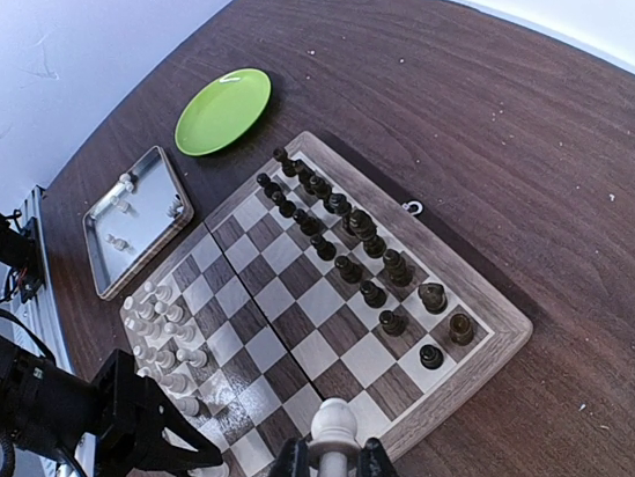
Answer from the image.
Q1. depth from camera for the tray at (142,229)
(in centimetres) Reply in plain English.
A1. In camera coordinates, the tray at (142,229) has a depth of 47.3 centimetres.

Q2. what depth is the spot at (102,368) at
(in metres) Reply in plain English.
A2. Measured from the camera, the spot at (102,368) is 0.222 metres away.

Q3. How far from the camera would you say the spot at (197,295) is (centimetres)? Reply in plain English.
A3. The estimated depth of the spot at (197,295) from the camera is 35.8 centimetres.

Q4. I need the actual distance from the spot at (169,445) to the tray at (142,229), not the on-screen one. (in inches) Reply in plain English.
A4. The real-world distance between the spot at (169,445) and the tray at (142,229) is approximately 13.0 inches.

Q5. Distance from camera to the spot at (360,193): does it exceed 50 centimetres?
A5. no

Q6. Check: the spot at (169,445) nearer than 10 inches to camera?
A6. yes

